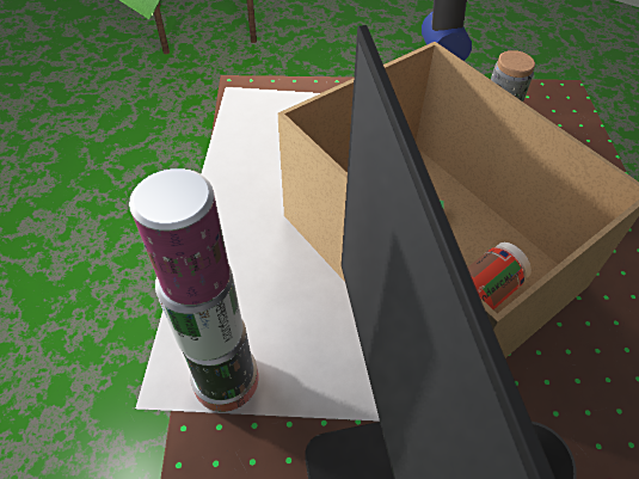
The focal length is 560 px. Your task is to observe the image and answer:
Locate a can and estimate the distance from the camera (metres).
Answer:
[182,234], 0.446 metres

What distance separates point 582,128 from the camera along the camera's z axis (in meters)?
1.074

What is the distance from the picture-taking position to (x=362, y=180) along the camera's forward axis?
0.513 m

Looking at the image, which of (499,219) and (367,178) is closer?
(367,178)

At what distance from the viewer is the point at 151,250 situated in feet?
1.544

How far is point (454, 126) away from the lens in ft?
2.997

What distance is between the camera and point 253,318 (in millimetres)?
815

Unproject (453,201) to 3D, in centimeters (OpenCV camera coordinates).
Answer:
(23.3, -6.7, 95.0)

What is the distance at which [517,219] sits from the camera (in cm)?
89.7

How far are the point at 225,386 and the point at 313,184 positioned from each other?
0.947 ft

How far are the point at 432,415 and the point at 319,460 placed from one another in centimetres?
34.1

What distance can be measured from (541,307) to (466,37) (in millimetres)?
515

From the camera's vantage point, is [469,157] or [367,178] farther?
[469,157]

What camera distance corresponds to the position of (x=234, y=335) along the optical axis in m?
0.608

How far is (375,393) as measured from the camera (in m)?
0.601

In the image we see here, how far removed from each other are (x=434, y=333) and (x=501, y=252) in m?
0.414

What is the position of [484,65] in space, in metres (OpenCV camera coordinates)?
(0.738, -0.781, 2.421)
